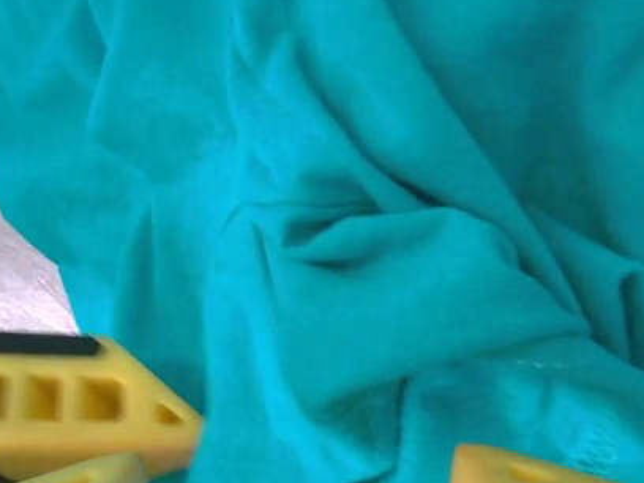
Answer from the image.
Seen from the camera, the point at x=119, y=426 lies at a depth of 13.6 centimetres.
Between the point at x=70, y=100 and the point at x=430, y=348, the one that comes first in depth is the point at x=430, y=348.
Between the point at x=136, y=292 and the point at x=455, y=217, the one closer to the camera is the point at x=455, y=217.
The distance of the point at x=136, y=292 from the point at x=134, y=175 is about 3.8 centimetres.
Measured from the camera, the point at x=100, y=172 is 21.0 centimetres away.
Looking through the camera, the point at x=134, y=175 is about 19.8 centimetres away.
